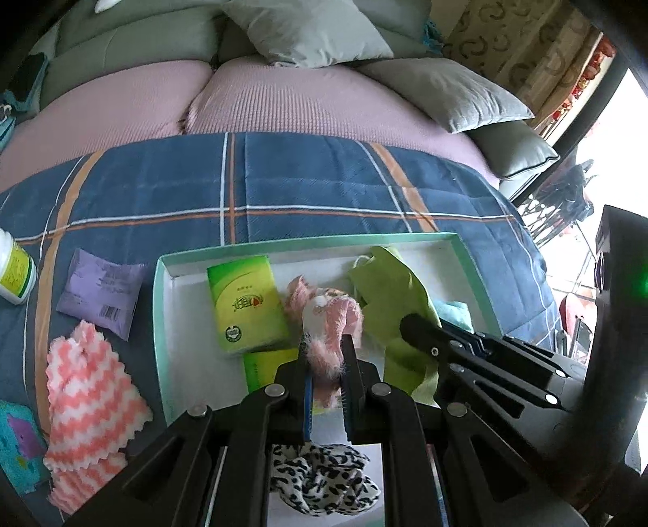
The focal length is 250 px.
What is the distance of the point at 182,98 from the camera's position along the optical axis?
35.0 centimetres

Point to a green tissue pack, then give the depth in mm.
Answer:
(242, 303), 156 mm

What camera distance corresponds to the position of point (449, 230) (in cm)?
28.6

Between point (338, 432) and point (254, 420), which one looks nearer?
point (254, 420)

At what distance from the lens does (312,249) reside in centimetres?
19.8

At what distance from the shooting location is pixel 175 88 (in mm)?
352

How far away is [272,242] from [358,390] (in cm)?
12.7

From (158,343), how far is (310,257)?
0.436ft

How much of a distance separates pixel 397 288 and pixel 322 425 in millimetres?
110

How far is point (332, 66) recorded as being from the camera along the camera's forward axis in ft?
1.678

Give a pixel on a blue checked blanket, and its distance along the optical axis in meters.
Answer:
(303, 183), 0.255 meters

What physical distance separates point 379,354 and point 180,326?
0.149 metres

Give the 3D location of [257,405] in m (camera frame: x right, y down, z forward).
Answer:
(-0.021, 0.040, 0.070)

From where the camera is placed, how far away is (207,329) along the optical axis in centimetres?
16.4

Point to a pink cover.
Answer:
(284, 102)

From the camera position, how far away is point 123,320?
0.140 m

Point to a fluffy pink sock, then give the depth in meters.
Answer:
(324, 316), 0.114 meters

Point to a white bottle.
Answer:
(14, 271)

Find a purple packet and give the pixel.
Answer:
(100,292)

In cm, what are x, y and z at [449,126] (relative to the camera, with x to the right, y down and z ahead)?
(27.9, -33.5, 41.9)

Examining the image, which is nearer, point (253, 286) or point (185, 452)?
point (185, 452)

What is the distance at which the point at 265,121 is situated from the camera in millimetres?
327

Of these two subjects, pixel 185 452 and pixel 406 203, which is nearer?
pixel 185 452
